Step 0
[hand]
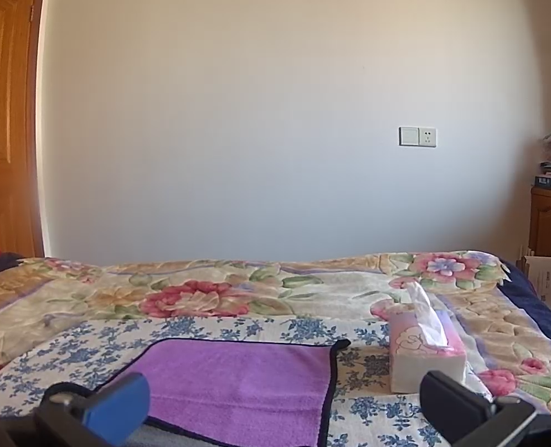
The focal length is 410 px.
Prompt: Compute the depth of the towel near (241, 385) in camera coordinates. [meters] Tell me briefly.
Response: About 0.5 metres from the camera.

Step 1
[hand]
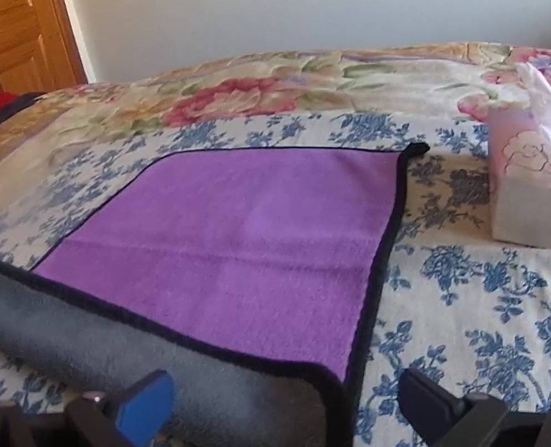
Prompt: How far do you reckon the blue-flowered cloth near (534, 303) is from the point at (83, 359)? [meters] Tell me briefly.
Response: That's roughly 0.3 metres.

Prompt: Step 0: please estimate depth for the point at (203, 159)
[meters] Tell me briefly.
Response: 1.9 metres, roughly.

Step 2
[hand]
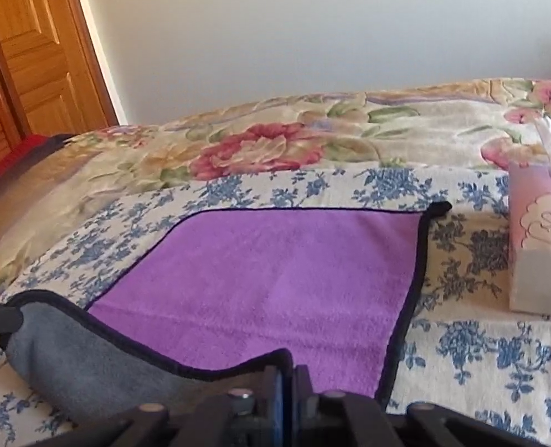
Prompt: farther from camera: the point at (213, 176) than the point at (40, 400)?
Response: yes

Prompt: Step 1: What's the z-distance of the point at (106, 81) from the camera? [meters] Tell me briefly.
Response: It's 1.9 metres away.

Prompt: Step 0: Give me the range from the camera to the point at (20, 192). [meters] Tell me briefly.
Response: The point at (20, 192) sits about 1.8 metres away.

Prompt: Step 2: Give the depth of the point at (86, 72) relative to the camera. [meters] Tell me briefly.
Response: Roughly 1.8 metres from the viewpoint.

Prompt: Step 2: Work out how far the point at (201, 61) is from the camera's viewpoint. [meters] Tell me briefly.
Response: Close to 1.8 metres.

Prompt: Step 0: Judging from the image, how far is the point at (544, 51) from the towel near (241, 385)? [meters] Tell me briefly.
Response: Close to 2.1 metres.

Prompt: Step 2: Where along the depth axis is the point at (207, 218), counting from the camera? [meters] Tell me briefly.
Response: 0.5 metres or so.

